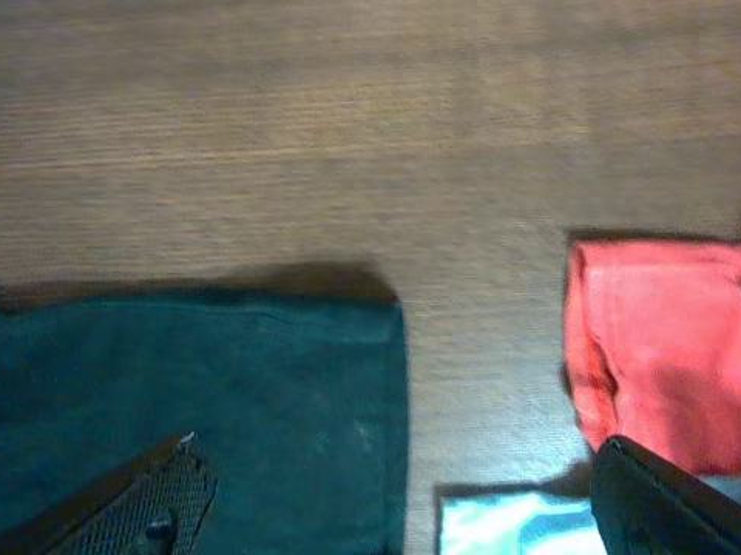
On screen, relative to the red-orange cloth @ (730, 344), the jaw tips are lower.
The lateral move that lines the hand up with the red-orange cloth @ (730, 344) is 14.9cm to the right.
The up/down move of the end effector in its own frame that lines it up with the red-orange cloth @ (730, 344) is 5.0cm down.
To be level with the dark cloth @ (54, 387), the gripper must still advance 10.5cm.
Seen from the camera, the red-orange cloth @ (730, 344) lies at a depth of 22.4cm.
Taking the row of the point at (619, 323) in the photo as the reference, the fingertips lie below it.
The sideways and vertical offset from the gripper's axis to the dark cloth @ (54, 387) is 15.2cm to the left and 6.4cm down.
